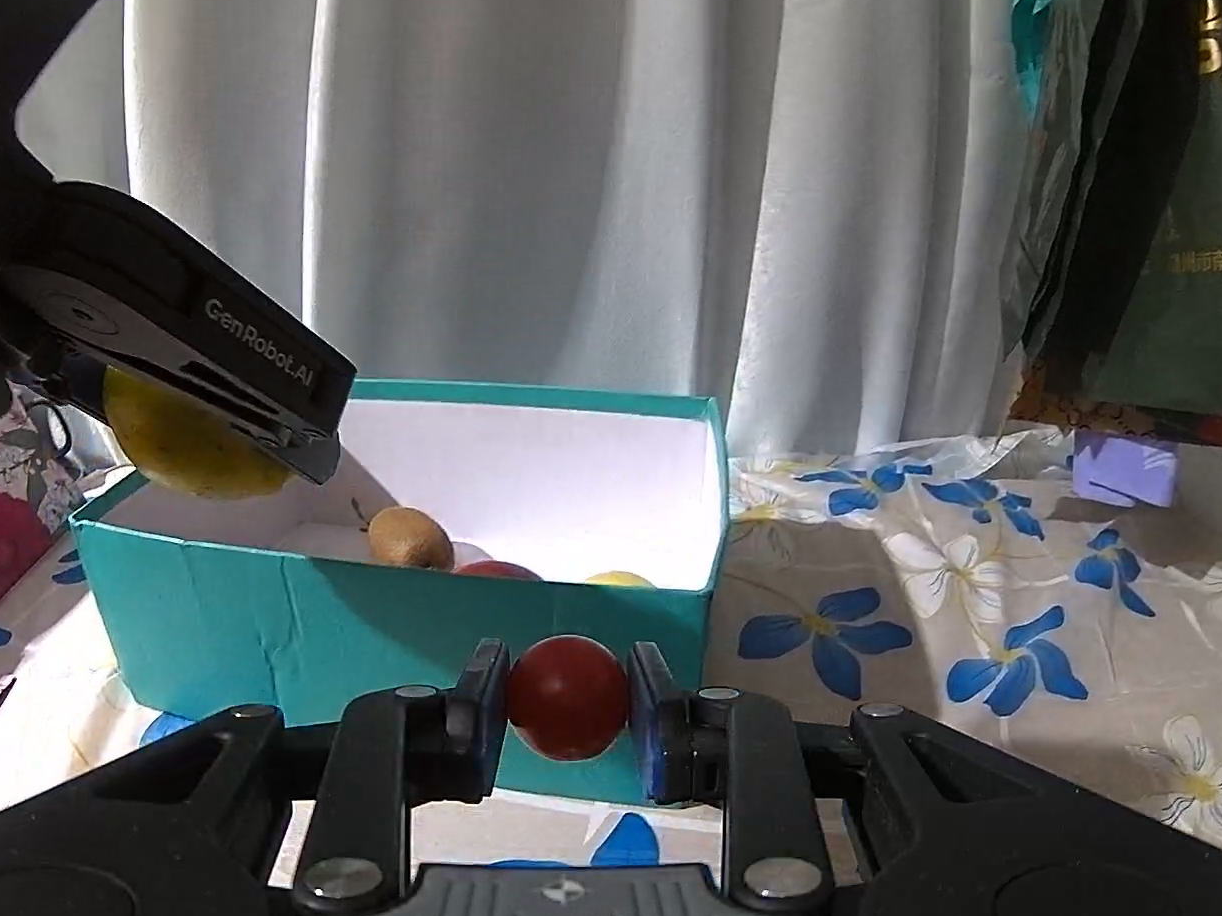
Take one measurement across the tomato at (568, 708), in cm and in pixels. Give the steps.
Real size ≈ 2.3 cm
Endpoints: (568, 635), (568, 760)
Apparent size = 760 − 635 = 125 px
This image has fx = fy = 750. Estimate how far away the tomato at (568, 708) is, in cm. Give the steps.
Depth = focal length × real size ÷ apparent size = 750 × 2.3 ÷ 125 = 13.8 cm
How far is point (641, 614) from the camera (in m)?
0.25
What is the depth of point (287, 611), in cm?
27.6
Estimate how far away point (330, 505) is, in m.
0.50
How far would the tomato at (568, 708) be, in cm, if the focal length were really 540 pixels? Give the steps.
Depth = focal length × real size ÷ apparent size = 540 × 2.3 ÷ 125 = 9.9 cm
